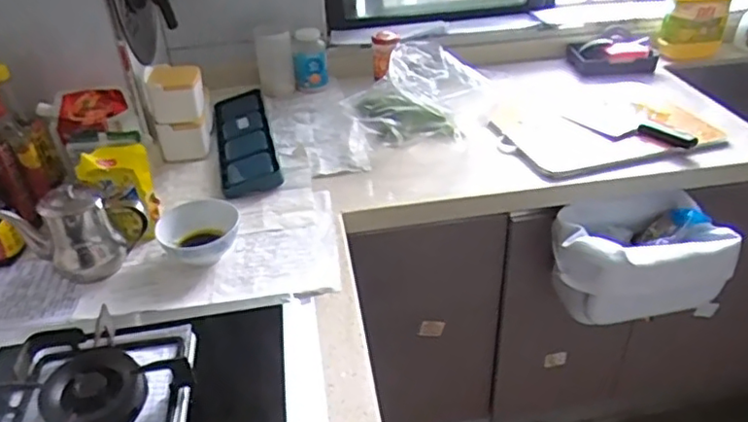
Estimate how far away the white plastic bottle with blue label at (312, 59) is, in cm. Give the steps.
Opposite edges: (307, 27), (313, 91)
Real span ~ 14.6 cm
Apparent span = sqrt((313 - 307)**2 + (91 - 27)**2) = 64 px
Focal length ~ 610 px
Distance from the camera = focal length * real span / apparent span = 610 * 14.6 / 64 = 139.2 cm
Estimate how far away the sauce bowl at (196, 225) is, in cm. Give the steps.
Opposite edges: (154, 231), (238, 231)
Real span ~ 12.8 cm
Apparent span = 238 - 154 = 84 px
Distance from the camera = focal length * real span / apparent span = 610 * 12.8 / 84 = 93.0 cm
